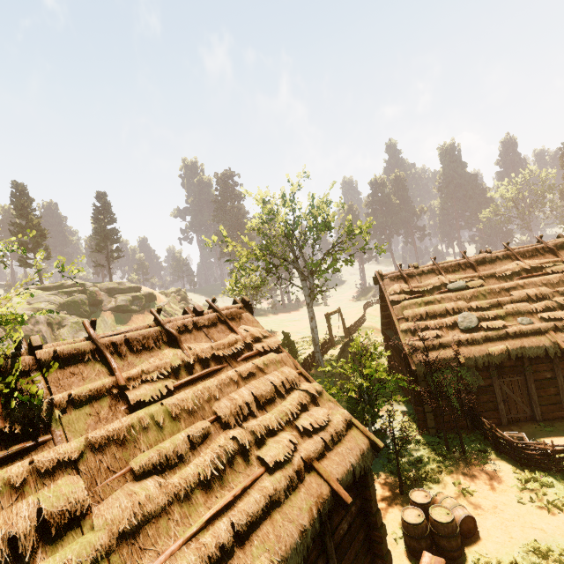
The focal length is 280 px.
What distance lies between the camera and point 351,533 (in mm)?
7164

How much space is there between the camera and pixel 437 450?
12047mm

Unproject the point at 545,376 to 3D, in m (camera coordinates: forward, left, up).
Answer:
(12.69, -11.84, -4.26)

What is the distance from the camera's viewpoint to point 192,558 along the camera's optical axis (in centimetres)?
439

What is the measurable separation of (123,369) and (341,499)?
5.72 m

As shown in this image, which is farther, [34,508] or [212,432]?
[212,432]

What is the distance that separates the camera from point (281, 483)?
5840 millimetres

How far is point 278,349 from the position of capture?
9.67 m

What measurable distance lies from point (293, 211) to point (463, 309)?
50.5 ft

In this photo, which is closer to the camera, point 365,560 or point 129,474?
point 129,474

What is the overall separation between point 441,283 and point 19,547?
1780 cm

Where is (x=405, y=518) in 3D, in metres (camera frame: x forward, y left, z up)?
(8.04, -3.53, -6.75)

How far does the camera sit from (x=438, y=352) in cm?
1341

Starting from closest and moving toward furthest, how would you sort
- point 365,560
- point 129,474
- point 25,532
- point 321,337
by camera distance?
1. point 25,532
2. point 129,474
3. point 365,560
4. point 321,337

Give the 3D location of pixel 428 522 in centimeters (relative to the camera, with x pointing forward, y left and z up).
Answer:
(811, -422, -691)

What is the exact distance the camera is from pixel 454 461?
11164 millimetres

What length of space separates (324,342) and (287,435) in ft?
74.1

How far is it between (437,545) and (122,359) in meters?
9.83

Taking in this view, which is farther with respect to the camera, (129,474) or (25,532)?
(129,474)

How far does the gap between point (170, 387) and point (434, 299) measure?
45.9 ft

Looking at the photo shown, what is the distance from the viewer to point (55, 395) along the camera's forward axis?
5684 millimetres

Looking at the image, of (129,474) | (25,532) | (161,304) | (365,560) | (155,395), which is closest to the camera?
(25,532)

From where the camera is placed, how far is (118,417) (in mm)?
5836
